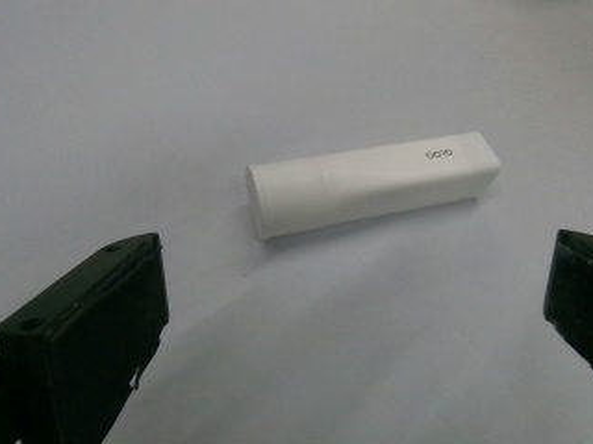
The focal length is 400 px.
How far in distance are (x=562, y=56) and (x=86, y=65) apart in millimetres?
244

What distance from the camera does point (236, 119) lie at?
173 millimetres

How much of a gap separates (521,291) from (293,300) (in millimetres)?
81

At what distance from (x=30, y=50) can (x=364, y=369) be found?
7.83 inches

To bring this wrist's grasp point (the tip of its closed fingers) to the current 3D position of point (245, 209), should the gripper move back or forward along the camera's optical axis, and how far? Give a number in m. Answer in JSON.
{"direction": "forward", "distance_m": 0.036}

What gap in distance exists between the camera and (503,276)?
14.1cm

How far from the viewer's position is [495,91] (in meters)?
0.20

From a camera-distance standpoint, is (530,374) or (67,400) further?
(530,374)

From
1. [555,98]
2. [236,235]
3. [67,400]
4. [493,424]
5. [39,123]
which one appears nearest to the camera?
[67,400]

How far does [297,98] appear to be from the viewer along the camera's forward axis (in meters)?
0.18

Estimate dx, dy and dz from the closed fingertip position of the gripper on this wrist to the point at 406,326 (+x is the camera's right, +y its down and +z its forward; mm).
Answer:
(21, 27, 16)

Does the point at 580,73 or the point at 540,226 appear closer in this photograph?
the point at 540,226

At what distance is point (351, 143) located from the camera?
0.17m

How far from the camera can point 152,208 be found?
14.7cm

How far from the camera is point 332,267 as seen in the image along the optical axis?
0.14m

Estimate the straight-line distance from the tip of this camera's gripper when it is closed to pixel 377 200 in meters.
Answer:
0.03

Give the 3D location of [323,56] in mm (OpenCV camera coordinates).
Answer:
(14, -83, 200)

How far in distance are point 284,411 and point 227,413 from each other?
0.053ft

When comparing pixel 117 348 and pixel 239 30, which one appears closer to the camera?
pixel 117 348

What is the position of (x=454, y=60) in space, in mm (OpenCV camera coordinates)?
(83, -85, 206)

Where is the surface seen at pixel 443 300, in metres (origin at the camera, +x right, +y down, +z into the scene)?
(0.050, 0.027, 0.135)

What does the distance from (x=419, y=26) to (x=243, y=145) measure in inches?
5.13

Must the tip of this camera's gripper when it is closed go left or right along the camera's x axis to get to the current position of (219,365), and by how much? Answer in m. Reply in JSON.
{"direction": "left", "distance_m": 0.037}

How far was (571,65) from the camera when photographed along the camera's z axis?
8.30 inches

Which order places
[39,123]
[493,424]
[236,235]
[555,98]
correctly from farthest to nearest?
[555,98], [39,123], [236,235], [493,424]

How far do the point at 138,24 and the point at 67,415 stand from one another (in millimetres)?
195

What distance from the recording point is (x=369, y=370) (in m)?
0.12
